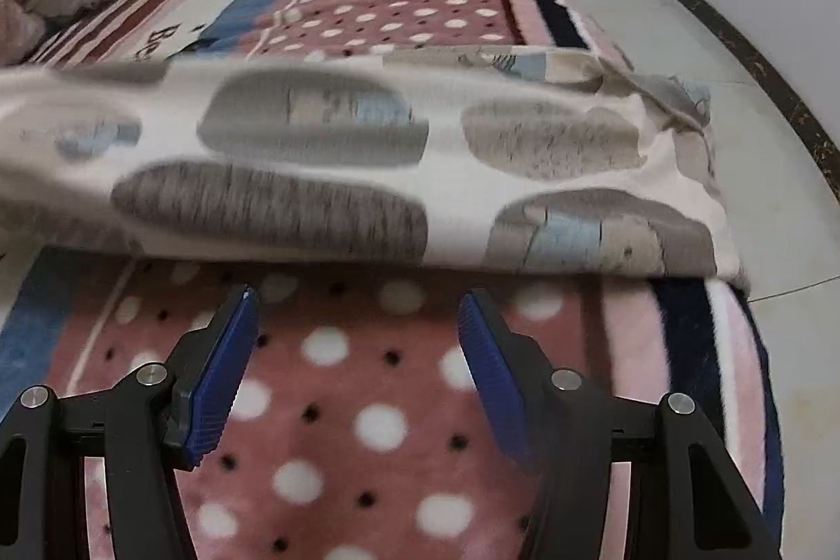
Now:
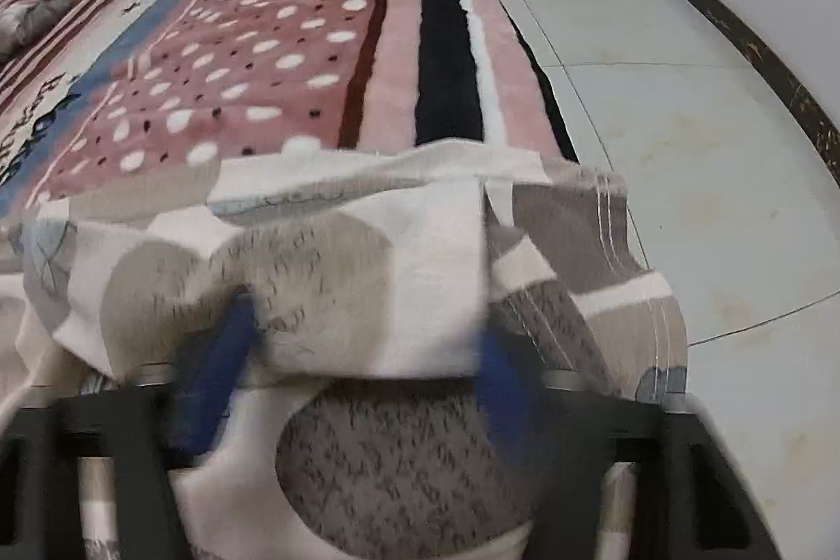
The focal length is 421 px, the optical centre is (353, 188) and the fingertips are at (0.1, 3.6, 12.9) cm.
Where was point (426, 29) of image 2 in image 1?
[544, 15]
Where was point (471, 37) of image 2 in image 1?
[575, 24]
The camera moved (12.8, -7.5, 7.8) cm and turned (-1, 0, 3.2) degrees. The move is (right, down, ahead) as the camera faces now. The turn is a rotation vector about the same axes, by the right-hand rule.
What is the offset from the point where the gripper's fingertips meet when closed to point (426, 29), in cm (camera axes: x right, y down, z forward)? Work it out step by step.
Match in image 1: (544, 15)
Lens distortion: too large to triangulate
Depth ≈ 27.9 cm
Right of the camera ≈ 5.1 cm
Down from the camera ≈ -11.2 cm
Offset = (right, down, depth) - fingertips = (5.1, -11.2, 27.9) - (0.1, 3.6, 12.9) = (5.0, -14.8, 15.0) cm
Would the fingertips close on that exact spot? no
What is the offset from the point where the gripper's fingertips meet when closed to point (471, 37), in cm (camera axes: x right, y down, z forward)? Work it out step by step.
Match in image 1: (575, 24)
Lens distortion: too large to triangulate
Depth ≈ 26.8 cm
Right of the camera ≈ 8.1 cm
Down from the camera ≈ -10.4 cm
Offset = (right, down, depth) - fingertips = (8.1, -10.4, 26.8) - (0.1, 3.6, 12.9) = (8.0, -14.0, 13.9) cm
Would the fingertips close on that exact spot? no
